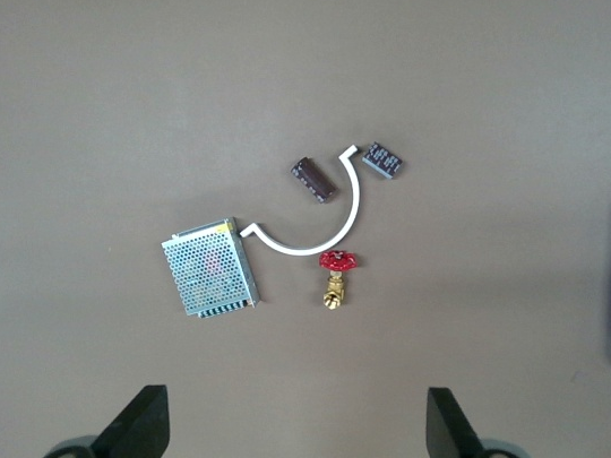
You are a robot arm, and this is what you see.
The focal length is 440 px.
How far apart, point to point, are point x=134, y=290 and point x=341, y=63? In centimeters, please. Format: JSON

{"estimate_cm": 44.4}

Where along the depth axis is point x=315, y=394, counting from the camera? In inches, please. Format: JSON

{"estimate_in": 25.7}

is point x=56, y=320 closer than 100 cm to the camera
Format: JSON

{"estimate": true}

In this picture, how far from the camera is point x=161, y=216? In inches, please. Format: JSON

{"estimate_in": 25.5}

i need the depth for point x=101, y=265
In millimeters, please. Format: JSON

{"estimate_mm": 669}

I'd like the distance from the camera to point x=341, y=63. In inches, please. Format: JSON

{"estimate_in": 23.2}

